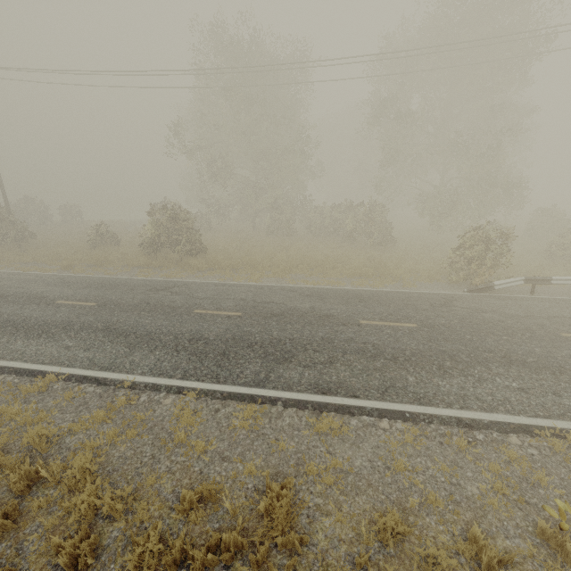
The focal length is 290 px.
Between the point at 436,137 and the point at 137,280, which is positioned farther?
the point at 436,137

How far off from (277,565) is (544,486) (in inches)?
172

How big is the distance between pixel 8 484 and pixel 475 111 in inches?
1291

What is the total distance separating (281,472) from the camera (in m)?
4.83

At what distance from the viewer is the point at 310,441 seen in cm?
541

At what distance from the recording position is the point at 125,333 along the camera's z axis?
29.3 feet

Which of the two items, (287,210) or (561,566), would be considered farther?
(287,210)

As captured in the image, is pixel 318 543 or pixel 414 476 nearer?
pixel 318 543

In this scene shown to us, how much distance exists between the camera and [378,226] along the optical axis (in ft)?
65.4

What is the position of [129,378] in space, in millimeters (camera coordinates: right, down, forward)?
(-3804, 2278, 6977)

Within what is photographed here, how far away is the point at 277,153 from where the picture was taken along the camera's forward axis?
2342cm

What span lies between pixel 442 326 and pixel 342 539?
273 inches

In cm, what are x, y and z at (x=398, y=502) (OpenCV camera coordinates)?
(172, 331, 436)

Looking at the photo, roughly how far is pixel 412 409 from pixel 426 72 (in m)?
28.7

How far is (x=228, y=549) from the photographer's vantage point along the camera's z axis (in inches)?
149

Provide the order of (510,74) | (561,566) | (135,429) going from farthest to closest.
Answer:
1. (510,74)
2. (135,429)
3. (561,566)

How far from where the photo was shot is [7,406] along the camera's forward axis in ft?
20.3

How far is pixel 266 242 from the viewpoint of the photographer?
2397 cm

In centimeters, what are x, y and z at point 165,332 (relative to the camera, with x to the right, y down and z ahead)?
(-375, 147, 893)

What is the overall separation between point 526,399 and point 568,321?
532 cm

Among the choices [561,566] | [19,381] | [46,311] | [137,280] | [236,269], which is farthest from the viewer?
[236,269]

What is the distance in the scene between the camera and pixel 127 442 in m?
5.42
